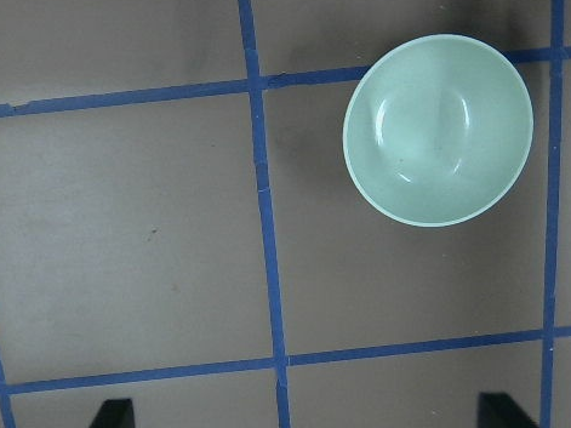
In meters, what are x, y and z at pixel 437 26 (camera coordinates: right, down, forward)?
(0.116, -0.145, 0.437)

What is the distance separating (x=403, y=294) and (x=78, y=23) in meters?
0.340

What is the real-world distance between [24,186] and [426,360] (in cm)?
36.9

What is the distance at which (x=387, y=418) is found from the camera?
1.690 feet

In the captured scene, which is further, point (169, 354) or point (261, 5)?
point (169, 354)

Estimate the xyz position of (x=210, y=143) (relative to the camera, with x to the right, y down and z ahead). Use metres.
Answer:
(-0.060, -0.056, 0.444)

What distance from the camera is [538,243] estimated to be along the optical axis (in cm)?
48.5

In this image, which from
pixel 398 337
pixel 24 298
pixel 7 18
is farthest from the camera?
pixel 398 337

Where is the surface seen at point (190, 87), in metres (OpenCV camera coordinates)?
(-0.073, -0.098, 0.433)

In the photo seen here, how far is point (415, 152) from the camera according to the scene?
1.493ft

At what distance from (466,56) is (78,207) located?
12.47 inches

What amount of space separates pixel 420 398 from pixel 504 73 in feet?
0.947

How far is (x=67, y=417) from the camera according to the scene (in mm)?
493

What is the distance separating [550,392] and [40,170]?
1.580ft

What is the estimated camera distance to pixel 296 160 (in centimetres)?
45.3

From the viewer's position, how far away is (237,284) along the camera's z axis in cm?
47.4

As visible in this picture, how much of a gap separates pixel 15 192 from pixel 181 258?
0.142 m

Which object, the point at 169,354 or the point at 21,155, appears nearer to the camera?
the point at 21,155

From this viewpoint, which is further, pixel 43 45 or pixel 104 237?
pixel 104 237

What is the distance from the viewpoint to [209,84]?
0.433 metres

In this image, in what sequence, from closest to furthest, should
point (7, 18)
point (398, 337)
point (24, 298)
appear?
point (7, 18) → point (24, 298) → point (398, 337)

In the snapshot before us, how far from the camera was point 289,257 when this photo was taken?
472mm

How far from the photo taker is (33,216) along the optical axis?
447 millimetres
